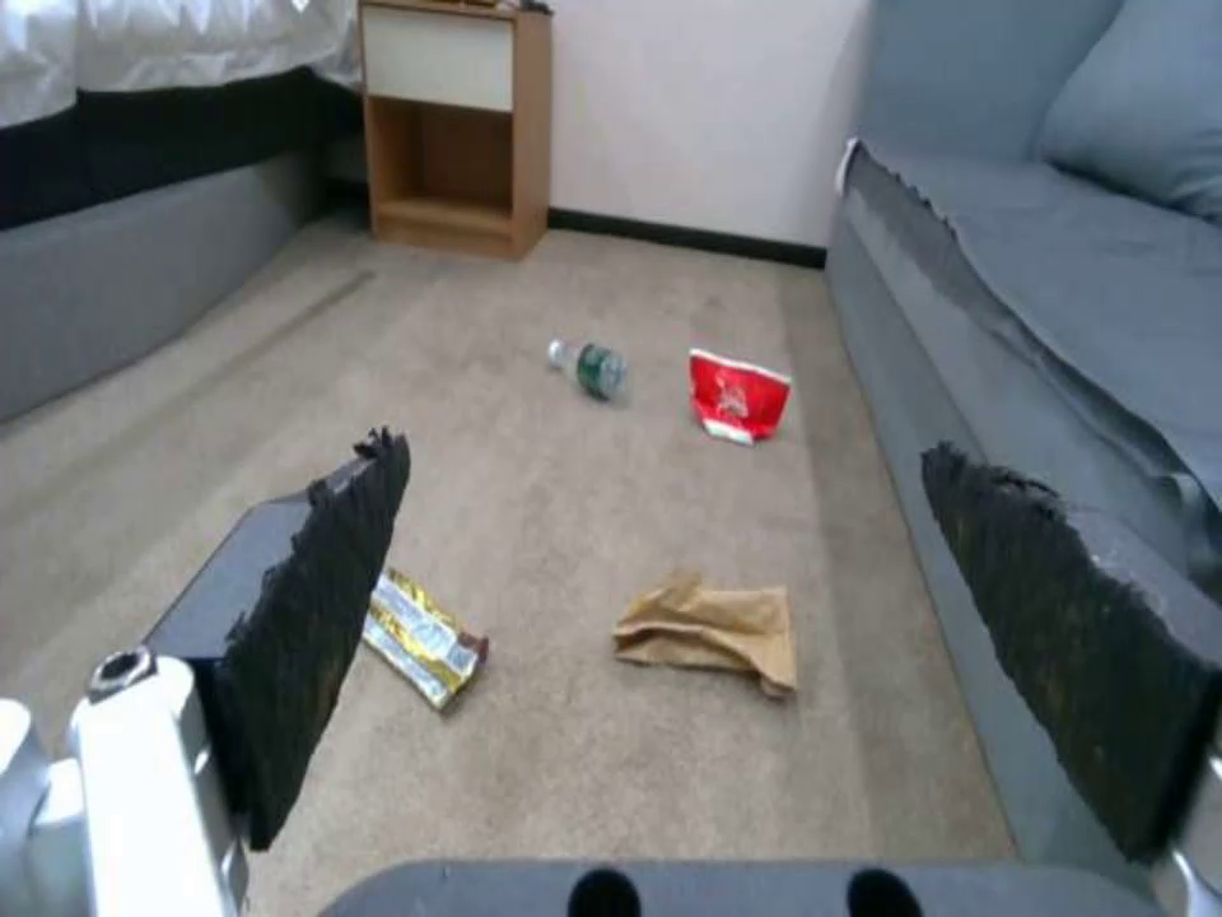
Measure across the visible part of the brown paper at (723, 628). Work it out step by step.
True span ≈ 16.3 cm
Edge pixels: (630, 606), (793, 645)
Apparent span = √((793 - 630)² + (645 - 606)²) = 168 px
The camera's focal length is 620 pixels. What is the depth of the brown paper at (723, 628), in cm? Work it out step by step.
Depth = focal length · true span / apparent span = 620 · 16.3 / 168 = 60.2 cm
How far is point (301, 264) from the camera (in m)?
1.45
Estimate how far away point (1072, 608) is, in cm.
8.4
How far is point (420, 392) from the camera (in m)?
1.02
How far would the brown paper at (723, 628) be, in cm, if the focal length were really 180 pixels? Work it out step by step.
Depth = focal length · true span / apparent span = 180 · 16.3 / 168 = 17.5 cm
